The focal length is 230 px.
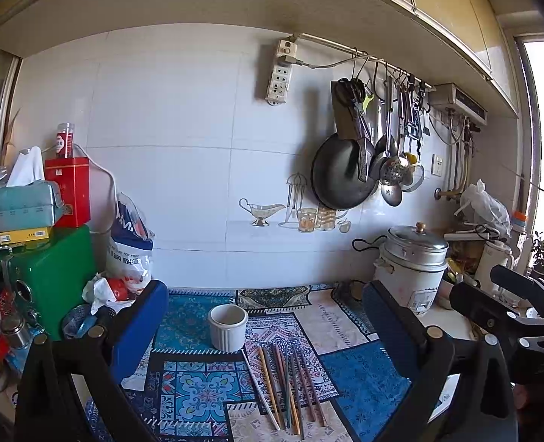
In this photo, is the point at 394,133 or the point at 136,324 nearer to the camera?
the point at 136,324

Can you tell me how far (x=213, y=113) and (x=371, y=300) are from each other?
607 millimetres

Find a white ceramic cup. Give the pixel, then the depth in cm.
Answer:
(227, 326), 47.0 cm

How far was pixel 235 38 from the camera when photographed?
51.7cm

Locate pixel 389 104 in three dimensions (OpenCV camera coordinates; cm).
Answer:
(36.2, -35.2, 58.5)

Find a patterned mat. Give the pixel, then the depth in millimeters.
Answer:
(197, 385), 381 millimeters

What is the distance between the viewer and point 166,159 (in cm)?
57.4

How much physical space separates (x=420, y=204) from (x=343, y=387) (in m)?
0.761

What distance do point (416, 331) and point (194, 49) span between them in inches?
28.86

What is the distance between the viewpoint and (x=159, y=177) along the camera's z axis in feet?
1.908

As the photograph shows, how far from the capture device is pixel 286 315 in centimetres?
67.8

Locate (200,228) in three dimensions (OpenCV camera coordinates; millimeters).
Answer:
(-204, 22, 647)

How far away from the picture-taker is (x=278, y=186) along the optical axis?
0.669 m

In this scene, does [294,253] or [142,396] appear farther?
[294,253]

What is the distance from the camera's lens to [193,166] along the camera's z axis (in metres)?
0.598

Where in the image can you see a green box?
(51, 271)

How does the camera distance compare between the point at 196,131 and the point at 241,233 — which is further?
the point at 241,233

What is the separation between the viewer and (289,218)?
0.704m

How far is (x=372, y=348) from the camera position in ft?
1.741

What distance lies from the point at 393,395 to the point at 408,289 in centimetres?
33.6
